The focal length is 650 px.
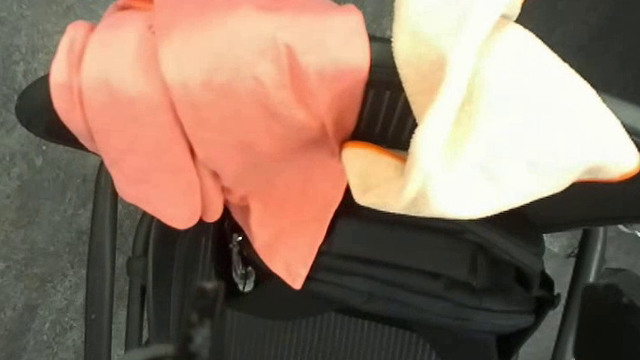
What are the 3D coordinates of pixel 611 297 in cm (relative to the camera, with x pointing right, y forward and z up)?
(6.3, 14.6, -2.6)

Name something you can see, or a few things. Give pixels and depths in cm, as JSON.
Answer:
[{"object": "pale yellow-orange cloth", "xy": [498, 116], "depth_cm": 39.1}, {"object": "salmon pink-orange cloth", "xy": [249, 81], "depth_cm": 38.7}, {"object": "black bag", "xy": [436, 267], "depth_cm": 54.0}]

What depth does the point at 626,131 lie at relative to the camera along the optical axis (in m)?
0.407

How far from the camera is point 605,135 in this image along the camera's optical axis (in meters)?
0.393

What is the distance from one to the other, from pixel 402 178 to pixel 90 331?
51.8cm

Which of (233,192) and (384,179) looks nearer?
(384,179)

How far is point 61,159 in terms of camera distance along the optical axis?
4.685 feet

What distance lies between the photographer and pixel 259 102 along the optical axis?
0.398 meters

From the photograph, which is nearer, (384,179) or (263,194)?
(384,179)

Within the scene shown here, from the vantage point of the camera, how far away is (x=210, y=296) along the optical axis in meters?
0.144

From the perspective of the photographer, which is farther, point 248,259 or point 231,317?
point 231,317

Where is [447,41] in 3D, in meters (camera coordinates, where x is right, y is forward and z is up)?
(0.068, 0.364, 0.074)

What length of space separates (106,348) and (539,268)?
498 mm

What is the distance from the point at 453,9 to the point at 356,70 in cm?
6.2

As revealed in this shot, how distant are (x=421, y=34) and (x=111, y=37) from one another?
18.4cm

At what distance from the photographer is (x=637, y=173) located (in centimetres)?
44.7

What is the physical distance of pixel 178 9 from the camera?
1.279 ft

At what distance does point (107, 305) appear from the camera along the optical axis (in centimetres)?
74.6
